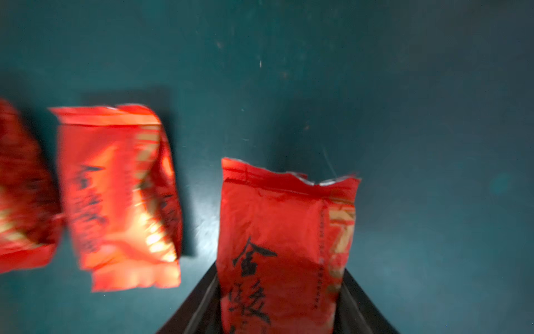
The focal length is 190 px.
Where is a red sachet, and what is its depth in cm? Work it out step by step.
Pixel: (301, 274)
Opposite edges: (218, 245), (347, 260)
Span in pixels = √((347 − 218)² + (260 − 245)²) = 130 px
True span ≈ 4.6 cm
Distance = focal length × true span ÷ span in pixels = 190 × 4.6 ÷ 130 = 6.7 cm
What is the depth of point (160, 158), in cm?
11.3
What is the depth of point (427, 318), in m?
0.14
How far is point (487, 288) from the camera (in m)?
0.13
